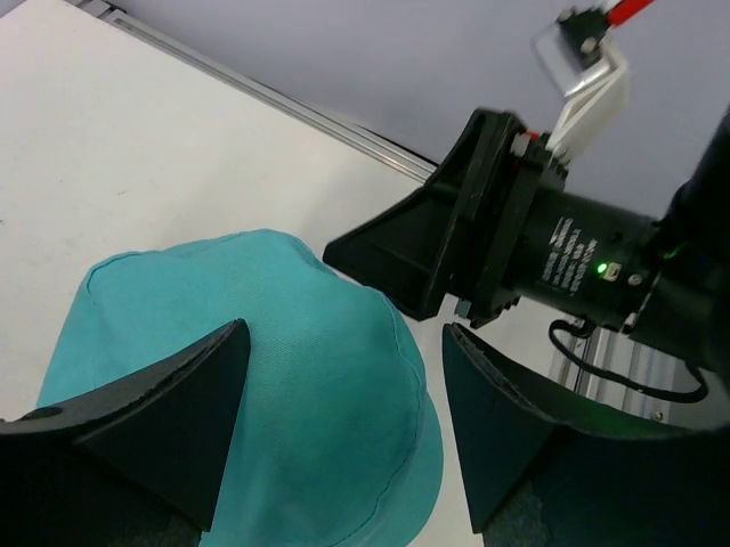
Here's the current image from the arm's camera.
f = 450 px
Prompt: Farther one, point (x=668, y=179) or point (x=259, y=331)?
Options: point (x=668, y=179) | point (x=259, y=331)
Response: point (x=668, y=179)

Prompt: Distance between point (x=169, y=424) and point (x=668, y=179) please
Options: 522 millimetres | 863 millimetres
Response: 522 millimetres

Prompt: How far is point (x=49, y=72) from me, looking through this camera?
Options: 810 millimetres | 476 millimetres
Response: 476 millimetres

Prompt: Relative to the camera, is point (x=169, y=424) nearer than point (x=432, y=82)?
Options: No | Yes
Response: Yes

Prompt: how far away is point (x=144, y=415) from the camera in this shot
Options: 36 millimetres | 78 millimetres
Response: 78 millimetres

Prompt: Estimate the camera's range to point (x=318, y=344).
Options: 155 millimetres | 312 millimetres
Response: 155 millimetres

